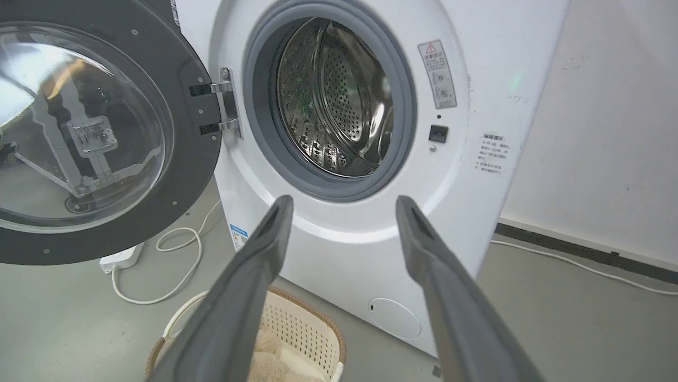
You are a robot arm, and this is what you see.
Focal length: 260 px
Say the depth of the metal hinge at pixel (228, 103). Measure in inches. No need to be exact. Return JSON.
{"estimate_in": 21}

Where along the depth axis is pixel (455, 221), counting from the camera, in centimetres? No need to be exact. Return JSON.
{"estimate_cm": 36}

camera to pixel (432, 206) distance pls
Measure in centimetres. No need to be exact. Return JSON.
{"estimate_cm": 38}

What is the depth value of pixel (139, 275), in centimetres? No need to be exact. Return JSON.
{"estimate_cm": 75}

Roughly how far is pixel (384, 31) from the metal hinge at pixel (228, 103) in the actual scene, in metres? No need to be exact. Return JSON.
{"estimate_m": 0.34}

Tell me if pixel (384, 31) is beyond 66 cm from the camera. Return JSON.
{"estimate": false}

